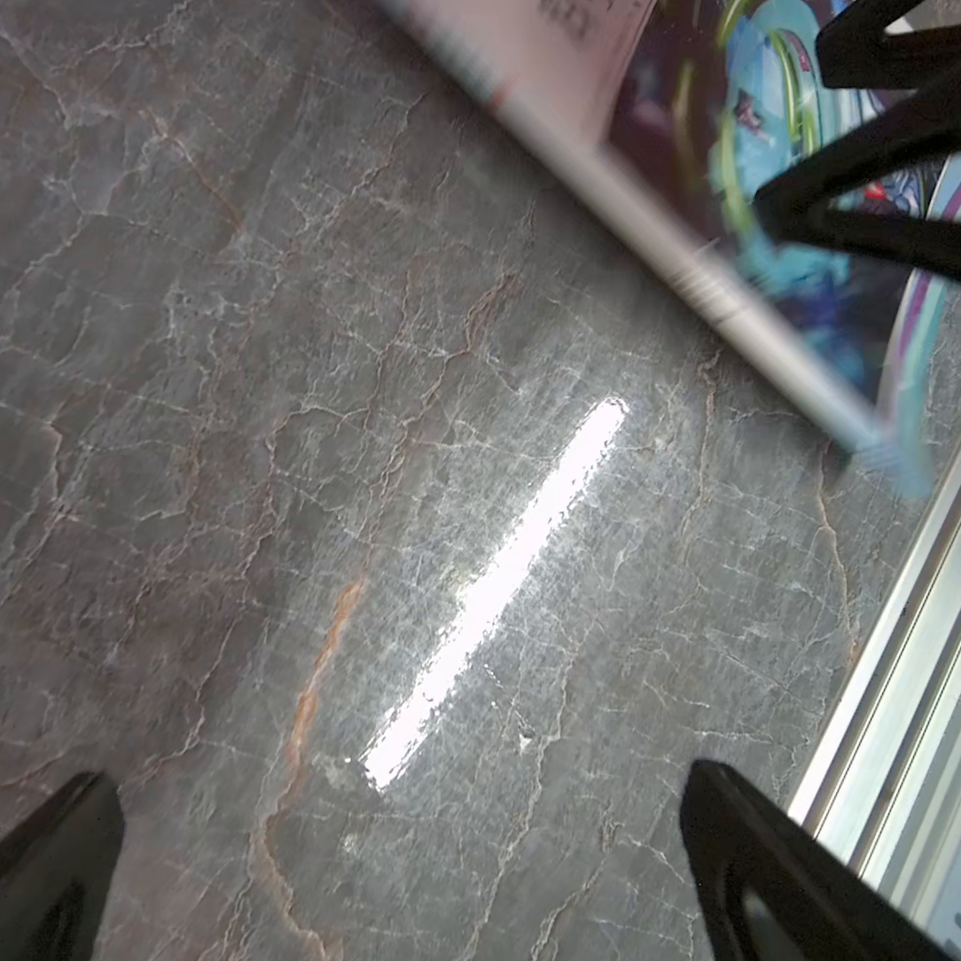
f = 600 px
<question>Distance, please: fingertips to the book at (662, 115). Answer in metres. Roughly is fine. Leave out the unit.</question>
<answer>0.23</answer>
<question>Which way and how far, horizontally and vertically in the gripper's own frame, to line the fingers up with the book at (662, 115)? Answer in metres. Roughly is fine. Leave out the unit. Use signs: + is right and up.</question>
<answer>[0.10, 0.09]</answer>
